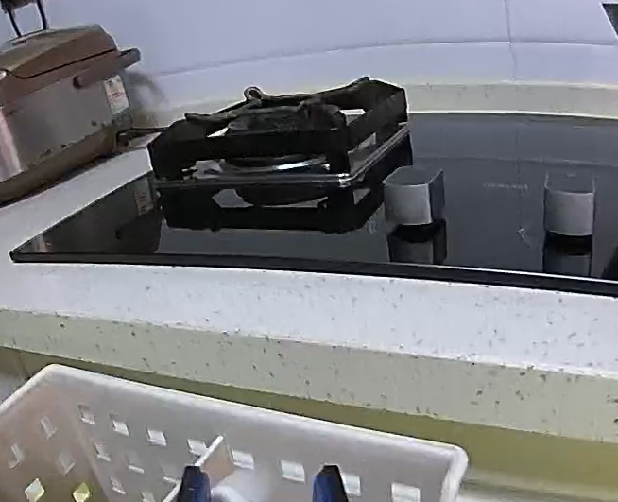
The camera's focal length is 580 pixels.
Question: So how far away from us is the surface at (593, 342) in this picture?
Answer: 0.249 metres

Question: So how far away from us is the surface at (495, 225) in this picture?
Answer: 0.375 metres

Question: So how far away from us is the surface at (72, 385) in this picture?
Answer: 0.187 metres

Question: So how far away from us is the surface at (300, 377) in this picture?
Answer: 0.297 metres

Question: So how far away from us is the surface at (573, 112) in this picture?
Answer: 0.708 metres

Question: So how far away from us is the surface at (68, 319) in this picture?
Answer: 0.360 metres

